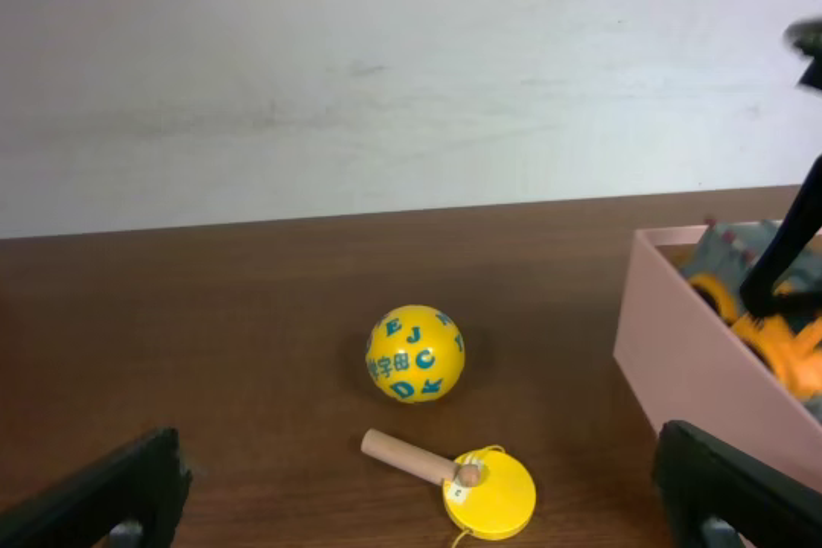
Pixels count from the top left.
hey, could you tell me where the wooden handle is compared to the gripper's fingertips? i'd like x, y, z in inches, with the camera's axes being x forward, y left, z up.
(7.1, -0.2, -2.9)
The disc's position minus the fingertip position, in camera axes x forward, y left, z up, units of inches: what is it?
(6.3, -1.3, -3.4)
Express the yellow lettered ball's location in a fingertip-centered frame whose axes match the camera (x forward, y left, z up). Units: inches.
(8.9, 0.2, -0.6)
